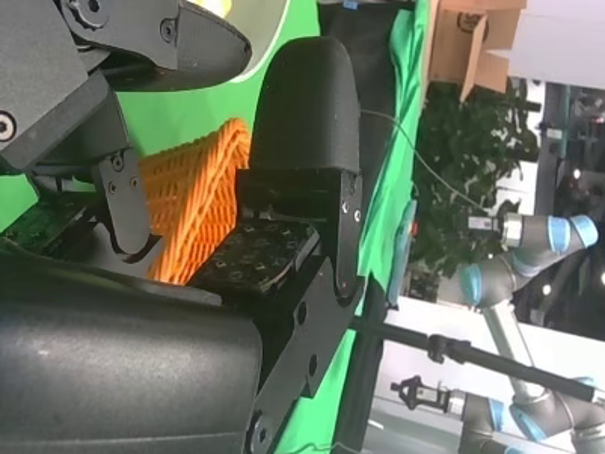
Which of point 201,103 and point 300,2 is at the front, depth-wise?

point 201,103

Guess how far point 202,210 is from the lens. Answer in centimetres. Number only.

35

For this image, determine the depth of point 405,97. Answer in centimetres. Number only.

123

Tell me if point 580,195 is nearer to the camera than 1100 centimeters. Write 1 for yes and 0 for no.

1

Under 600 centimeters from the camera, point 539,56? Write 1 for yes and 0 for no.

1

